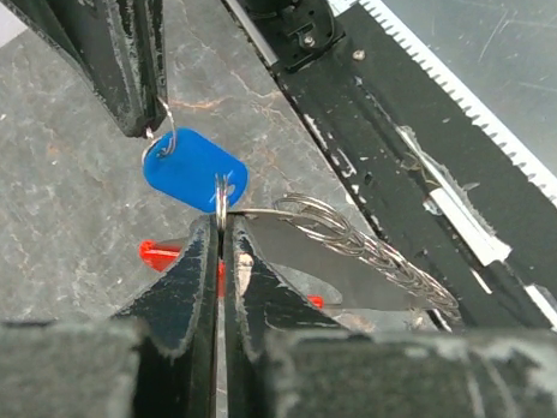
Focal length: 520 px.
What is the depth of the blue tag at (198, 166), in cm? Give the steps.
Actual span ~ 2.0 cm
Edges: (177, 199), (214, 144)
Apparent span = sqrt((214 - 177)**2 + (199 - 144)**2) = 66 px
Depth = focal length * actual span / apparent span = 520 * 2.0 / 66 = 15.8 cm
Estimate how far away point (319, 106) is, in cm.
49.4
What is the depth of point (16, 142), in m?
0.66
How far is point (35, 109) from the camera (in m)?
0.67
